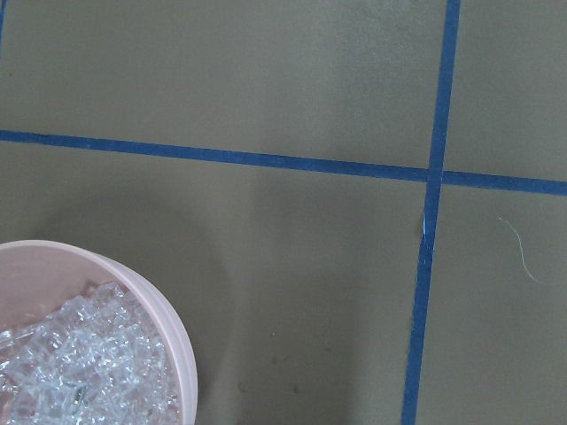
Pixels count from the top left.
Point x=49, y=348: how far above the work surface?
It's 1.9 inches up.
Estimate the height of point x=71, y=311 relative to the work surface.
Its height is 1.6 inches.
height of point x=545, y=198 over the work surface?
It's 0.0 inches up.
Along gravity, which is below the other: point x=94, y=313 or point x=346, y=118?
It's point x=346, y=118.
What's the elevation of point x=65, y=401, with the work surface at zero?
Its height is 2.4 inches.
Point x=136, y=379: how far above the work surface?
It's 2.1 inches up.
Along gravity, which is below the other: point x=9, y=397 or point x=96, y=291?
Point x=96, y=291 is lower.
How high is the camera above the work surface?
It's 12.6 inches up.
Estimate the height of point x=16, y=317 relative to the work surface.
It's 1.3 inches up.
